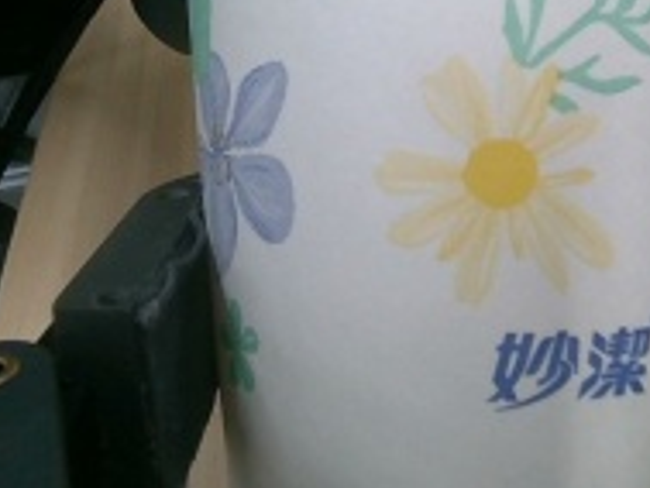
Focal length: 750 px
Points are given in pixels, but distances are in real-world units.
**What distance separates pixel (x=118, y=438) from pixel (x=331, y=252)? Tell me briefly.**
26 mm

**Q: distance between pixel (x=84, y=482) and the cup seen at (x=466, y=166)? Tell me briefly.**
Looks like 46 mm.

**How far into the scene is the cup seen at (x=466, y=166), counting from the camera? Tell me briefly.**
Its depth is about 64 mm.

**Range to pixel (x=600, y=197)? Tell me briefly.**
Looks like 65 mm.

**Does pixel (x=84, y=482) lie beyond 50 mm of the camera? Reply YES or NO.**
YES

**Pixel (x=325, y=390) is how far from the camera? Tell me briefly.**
Maybe 72 mm.

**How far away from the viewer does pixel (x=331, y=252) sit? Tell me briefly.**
Somewhere near 69 mm.

